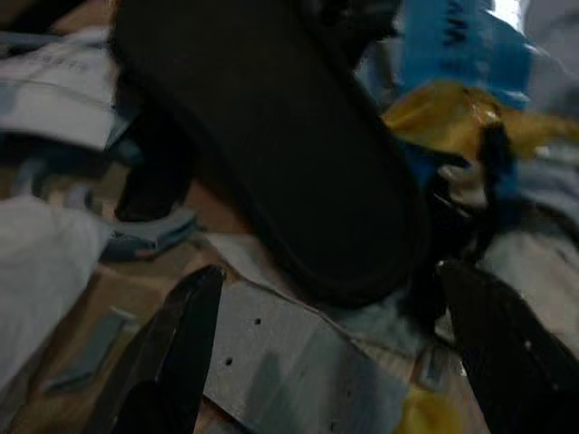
Prompt: How much distance separates the camera from the spot at (358, 346), in centimetres? Roughly is fine.
Response: 19

Prompt: Is the spot at (394, 232) further away from the camera than the spot at (512, 371)?
Response: yes

Prompt: Say the depth of the spot at (401, 380). (Unit: centimetres) Roughly is fine.
Response: 18

Prompt: Tell me the distance from the viewpoint to the spot at (223, 241). (Unit: centimetres) Roughly is fine.
Response: 21

